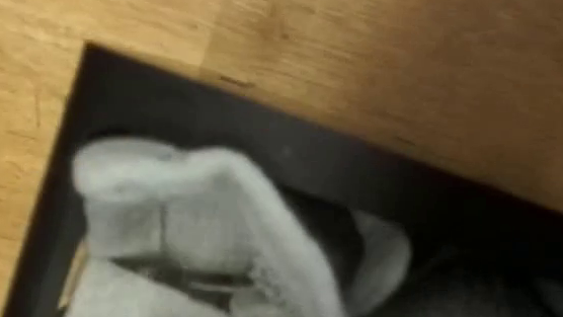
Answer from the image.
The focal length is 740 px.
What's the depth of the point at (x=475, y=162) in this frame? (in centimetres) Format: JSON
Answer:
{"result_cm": 24.0}
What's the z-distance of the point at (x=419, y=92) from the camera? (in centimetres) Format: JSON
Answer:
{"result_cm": 23.8}
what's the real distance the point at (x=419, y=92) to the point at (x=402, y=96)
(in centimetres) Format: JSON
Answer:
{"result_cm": 0.6}
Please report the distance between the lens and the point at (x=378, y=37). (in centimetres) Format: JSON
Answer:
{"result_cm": 23.7}
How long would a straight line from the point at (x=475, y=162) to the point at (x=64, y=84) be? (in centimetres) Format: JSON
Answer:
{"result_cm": 13.4}
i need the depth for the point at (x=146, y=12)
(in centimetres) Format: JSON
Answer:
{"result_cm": 23.9}
